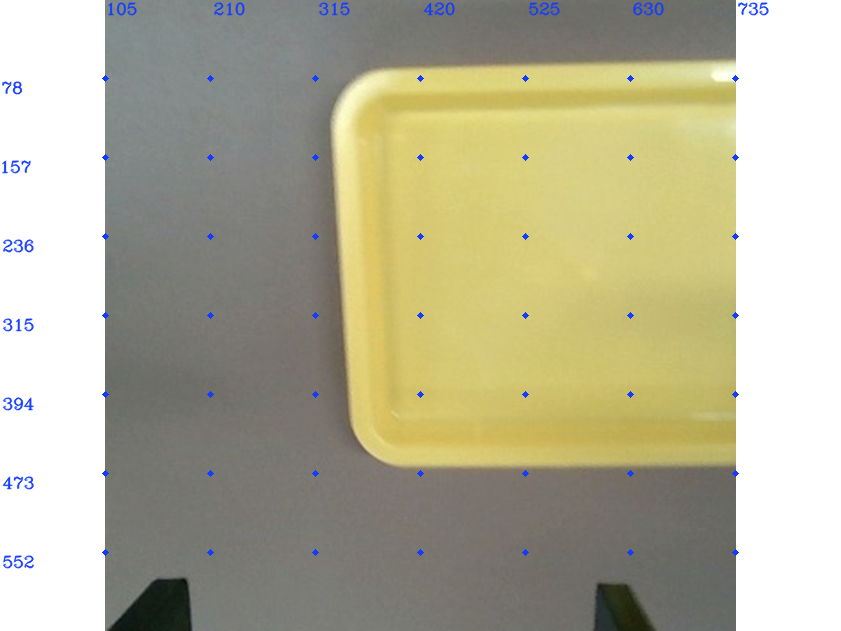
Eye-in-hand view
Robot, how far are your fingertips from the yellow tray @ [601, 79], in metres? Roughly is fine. Around 0.36 metres to the yellow tray @ [601, 79].
